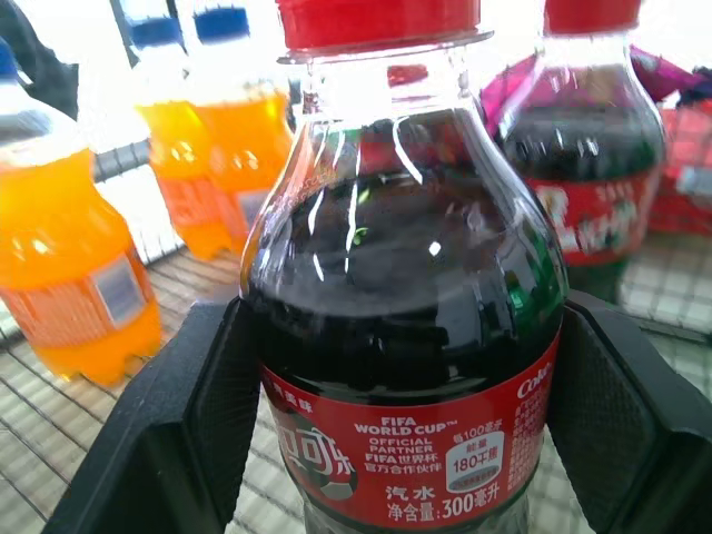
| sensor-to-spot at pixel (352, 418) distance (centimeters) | 6.7 |
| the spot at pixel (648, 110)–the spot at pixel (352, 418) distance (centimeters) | 15.6 |
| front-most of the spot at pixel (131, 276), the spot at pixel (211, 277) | spot at pixel (131, 276) |
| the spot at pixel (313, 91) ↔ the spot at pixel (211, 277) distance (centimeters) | 27.1 |
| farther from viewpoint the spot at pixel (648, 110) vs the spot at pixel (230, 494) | spot at pixel (648, 110) |
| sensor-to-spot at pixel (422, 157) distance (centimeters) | 7.1 |
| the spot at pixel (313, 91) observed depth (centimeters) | 7.0 |
